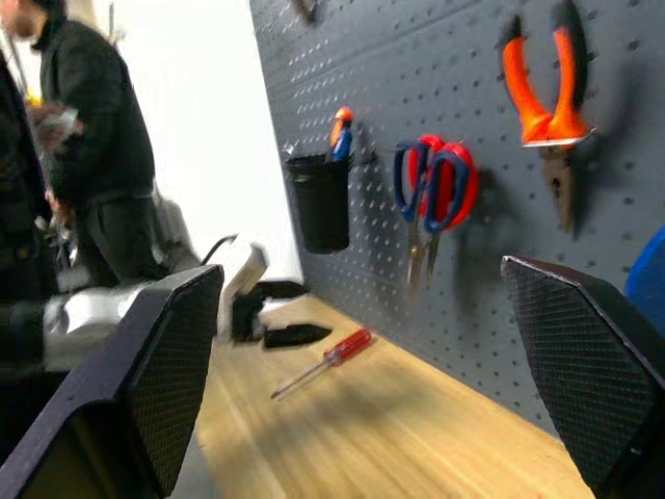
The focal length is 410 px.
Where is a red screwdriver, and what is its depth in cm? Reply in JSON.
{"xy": [358, 340], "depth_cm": 60.9}
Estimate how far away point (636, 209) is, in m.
0.263
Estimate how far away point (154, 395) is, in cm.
6.5
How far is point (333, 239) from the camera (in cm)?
52.8
